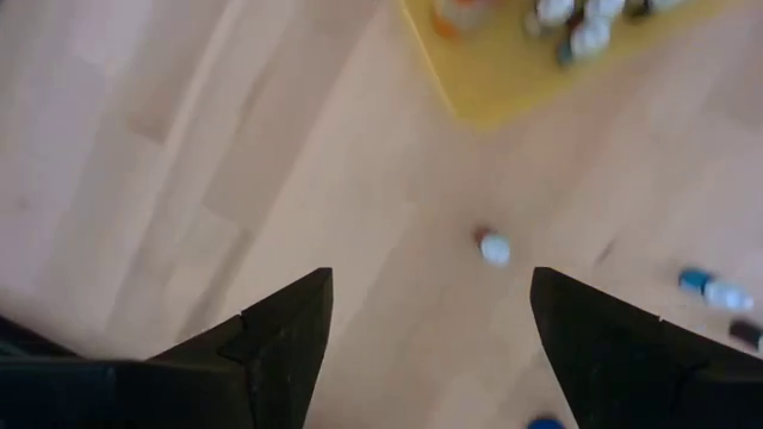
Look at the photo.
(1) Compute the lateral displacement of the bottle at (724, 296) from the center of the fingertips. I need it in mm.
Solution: 247 millimeters right.
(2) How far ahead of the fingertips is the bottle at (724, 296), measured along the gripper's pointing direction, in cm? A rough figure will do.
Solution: 16 centimeters.
